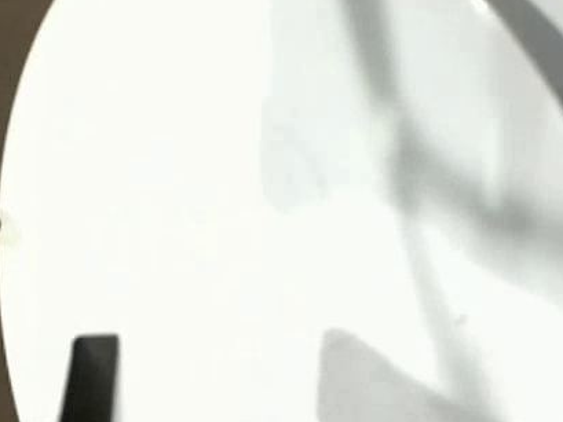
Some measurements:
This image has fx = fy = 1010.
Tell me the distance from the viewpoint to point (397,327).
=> 0.198 meters
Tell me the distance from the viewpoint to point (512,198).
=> 0.174 meters
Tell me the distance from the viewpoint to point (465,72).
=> 0.176 meters
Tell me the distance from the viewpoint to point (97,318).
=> 0.264 meters
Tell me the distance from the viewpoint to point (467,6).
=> 0.173 meters
